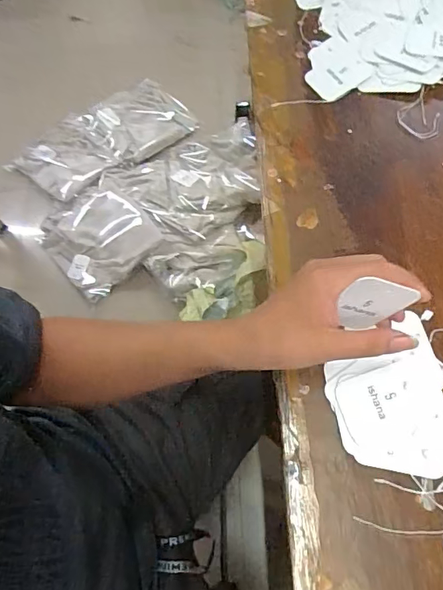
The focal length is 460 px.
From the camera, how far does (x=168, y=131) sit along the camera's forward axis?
1.438 meters

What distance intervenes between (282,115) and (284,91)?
33 millimetres

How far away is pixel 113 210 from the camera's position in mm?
1298

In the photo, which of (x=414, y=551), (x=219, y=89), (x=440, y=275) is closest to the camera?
(x=414, y=551)

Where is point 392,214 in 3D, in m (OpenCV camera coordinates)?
(0.173, -0.081, 0.458)

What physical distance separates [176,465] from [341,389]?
26.3cm

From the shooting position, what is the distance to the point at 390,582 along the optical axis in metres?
0.328

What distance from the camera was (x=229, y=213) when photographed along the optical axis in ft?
4.055

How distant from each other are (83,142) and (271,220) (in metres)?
1.124

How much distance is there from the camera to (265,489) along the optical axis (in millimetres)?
1052

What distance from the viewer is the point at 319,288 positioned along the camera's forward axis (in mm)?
315

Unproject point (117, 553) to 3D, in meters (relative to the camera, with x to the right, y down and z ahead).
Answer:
(-0.091, 0.227, 0.404)

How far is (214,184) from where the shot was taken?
1.240 metres

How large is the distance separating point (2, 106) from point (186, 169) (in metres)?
1.031

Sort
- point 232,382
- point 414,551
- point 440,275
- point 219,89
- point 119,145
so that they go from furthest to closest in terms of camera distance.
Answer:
point 219,89
point 119,145
point 232,382
point 440,275
point 414,551

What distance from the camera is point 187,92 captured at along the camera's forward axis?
1601mm

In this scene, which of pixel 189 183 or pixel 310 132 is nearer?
pixel 310 132

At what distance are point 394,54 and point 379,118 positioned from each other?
0.279 ft

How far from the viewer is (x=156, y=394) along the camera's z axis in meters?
0.559

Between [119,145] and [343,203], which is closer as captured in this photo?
[343,203]

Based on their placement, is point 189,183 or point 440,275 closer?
point 440,275

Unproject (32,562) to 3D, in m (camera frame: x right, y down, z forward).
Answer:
(-0.128, 0.182, 0.316)

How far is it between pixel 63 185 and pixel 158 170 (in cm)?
28.1
